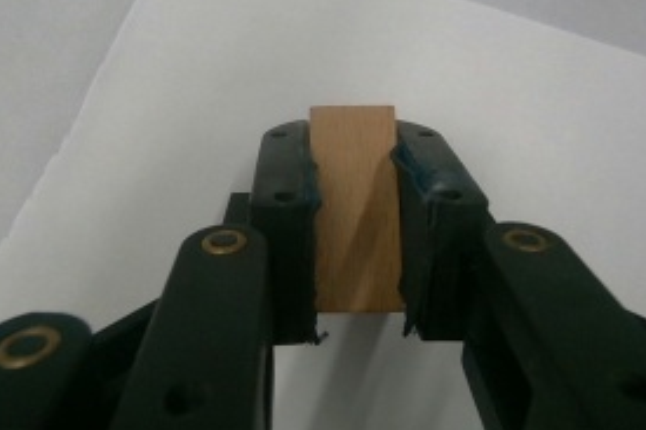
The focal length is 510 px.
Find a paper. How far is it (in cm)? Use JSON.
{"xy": [623, 151], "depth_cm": 10.8}
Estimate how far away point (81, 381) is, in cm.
5.9
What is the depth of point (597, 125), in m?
0.11
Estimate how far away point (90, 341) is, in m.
0.06
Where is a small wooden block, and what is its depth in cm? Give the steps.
Location: (353, 132)
Endpoints: (353, 105), (359, 310)
Span in the image = √((359 − 353)² + (310 − 105)²) = 205 px
Real span ≈ 3.8 cm
Depth = focal length × real span / span in the image = 510 × 3.8 / 205 = 9.5 cm
